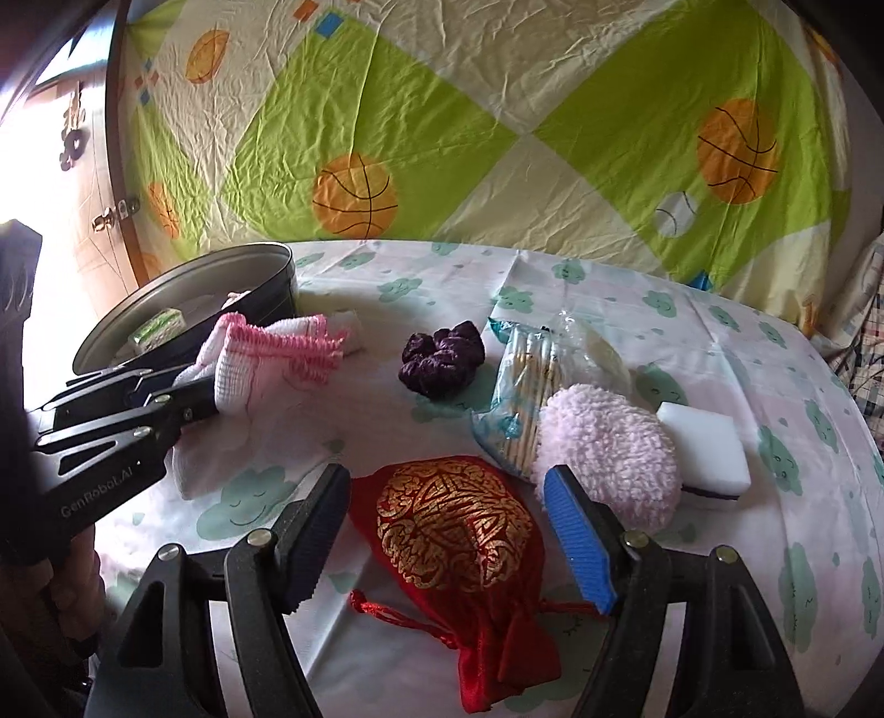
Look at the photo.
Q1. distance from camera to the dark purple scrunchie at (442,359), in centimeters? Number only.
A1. 20.9

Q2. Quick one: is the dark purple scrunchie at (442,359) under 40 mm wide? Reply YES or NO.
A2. NO

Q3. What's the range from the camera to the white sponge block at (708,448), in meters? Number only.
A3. 0.140

